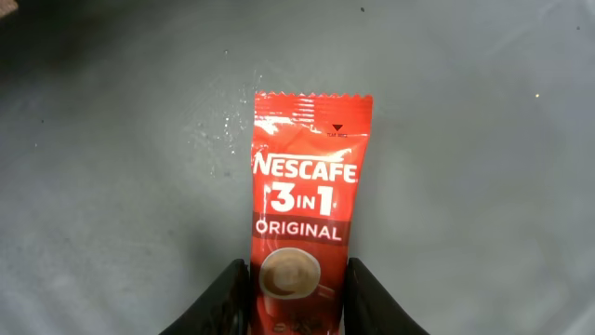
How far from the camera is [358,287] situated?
0.246 ft

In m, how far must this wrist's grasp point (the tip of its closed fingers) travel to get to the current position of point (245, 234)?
0.028

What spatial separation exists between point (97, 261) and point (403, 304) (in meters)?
0.117

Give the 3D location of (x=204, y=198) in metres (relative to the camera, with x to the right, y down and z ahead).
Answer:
(-0.035, 0.011, 0.113)

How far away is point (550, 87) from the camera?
13.9 cm

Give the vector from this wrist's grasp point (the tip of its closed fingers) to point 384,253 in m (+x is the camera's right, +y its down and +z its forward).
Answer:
(0.036, 0.001, 0.027)

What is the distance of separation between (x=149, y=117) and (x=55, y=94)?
0.033 metres

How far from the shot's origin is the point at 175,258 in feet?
0.362

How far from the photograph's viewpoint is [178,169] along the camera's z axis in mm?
113

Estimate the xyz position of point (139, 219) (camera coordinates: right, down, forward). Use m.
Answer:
(-0.058, 0.018, 0.109)

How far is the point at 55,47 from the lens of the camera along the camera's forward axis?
107 mm

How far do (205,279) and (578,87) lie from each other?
0.612 ft

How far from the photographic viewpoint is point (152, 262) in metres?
0.109

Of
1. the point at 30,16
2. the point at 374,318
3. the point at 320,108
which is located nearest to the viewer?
the point at 374,318

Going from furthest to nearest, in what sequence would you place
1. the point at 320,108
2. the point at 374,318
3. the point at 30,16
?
the point at 30,16
the point at 320,108
the point at 374,318

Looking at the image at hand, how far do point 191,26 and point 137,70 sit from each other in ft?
0.086

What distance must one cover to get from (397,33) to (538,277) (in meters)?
0.123

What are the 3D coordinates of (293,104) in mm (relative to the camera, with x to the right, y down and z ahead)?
(-1, -18, 84)

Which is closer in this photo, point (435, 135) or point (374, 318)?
point (374, 318)

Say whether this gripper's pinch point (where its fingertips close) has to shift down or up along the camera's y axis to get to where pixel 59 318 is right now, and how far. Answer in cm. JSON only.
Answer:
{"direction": "down", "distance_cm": 1.8}

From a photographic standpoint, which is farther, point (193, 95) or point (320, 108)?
point (193, 95)

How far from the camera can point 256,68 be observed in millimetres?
118

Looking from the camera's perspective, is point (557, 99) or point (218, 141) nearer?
point (218, 141)

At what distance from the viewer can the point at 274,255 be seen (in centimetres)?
8.4

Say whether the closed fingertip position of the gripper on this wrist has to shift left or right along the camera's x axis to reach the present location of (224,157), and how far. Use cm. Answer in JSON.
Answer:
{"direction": "left", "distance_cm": 2.7}

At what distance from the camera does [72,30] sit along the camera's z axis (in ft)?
0.355

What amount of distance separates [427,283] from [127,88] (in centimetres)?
14.0
